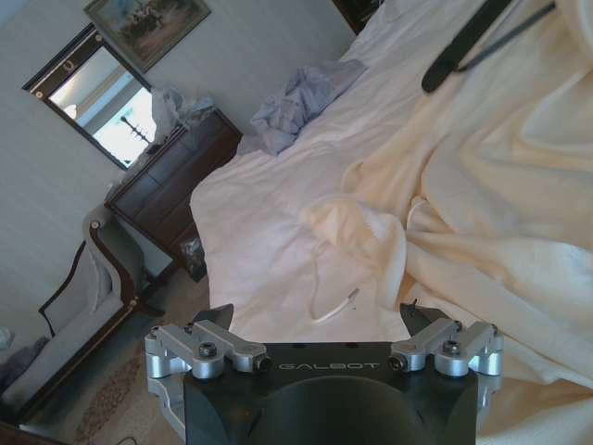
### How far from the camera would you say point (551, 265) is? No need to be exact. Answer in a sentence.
It's roughly 0.2 m from the lens.

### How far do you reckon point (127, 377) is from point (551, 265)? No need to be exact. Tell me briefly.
Best guess: 2.6 m.

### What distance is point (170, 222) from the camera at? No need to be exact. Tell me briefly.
2.9 m from the camera.

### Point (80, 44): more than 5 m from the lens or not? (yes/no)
no

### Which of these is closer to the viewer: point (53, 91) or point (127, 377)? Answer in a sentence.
Pretty sure it's point (127, 377).

